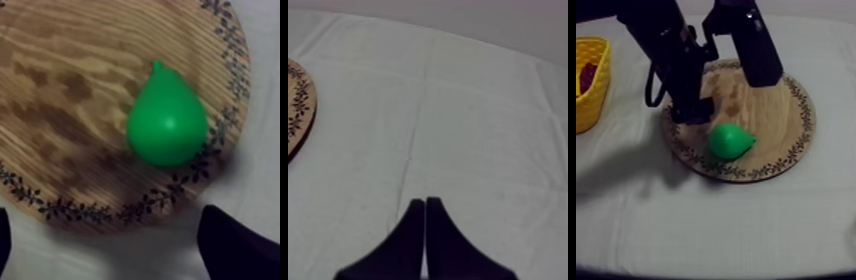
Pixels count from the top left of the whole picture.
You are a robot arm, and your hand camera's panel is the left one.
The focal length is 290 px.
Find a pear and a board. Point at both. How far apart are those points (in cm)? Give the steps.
Pear: pixel (167, 123), depth ≈ 22.6 cm
Board: pixel (51, 112), depth ≈ 30.7 cm
Gap across the image ≈ 10.7 cm
Depth gap = 30.7 - 22.6 = 8.1 cm
Distance = sqrt(gap across the image^2 + depth gap^2) = sqrt(10.7^2 + 8.1^2) = 13.4 cm
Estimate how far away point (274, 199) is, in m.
0.260
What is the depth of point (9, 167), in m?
0.323
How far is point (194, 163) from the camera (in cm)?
27.1
